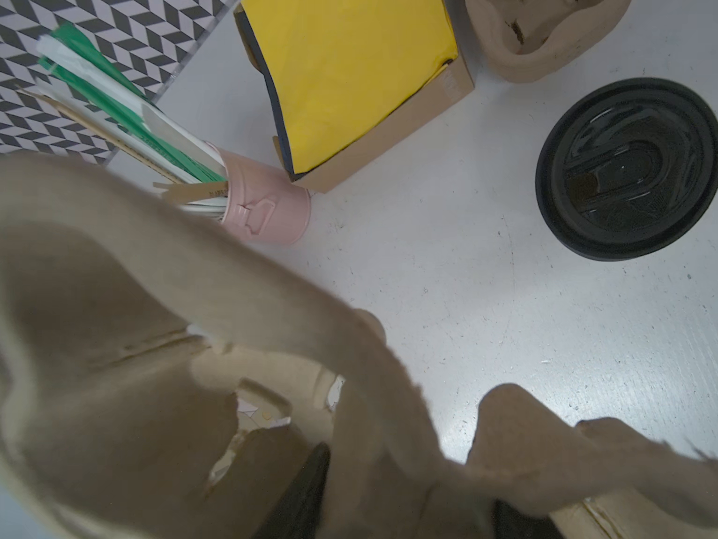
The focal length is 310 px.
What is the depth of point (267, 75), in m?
0.359
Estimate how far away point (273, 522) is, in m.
0.063
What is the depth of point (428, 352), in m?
0.344
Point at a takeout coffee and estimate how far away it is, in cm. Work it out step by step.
Pixel: (628, 170)
Edge pixels: (597, 89), (662, 247)
Span in pixels = √((662 - 597)² + (247 - 89)²) = 171 px
Physical span ≈ 8.6 cm
Depth = focal length · physical span / span in pixels = 310 · 8.6 / 171 = 15.6 cm
